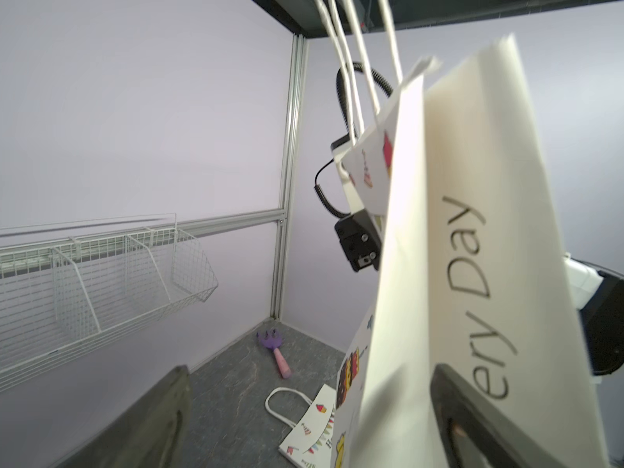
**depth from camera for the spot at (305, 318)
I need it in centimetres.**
about 97.9 centimetres

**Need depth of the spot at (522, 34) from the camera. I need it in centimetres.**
about 61.0 centimetres

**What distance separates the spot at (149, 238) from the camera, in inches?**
about 21.7 inches

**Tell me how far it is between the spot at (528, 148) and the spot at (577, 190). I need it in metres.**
about 0.750 metres

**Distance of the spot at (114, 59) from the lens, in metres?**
about 0.446 metres

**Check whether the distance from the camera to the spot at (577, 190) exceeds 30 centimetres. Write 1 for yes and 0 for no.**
1

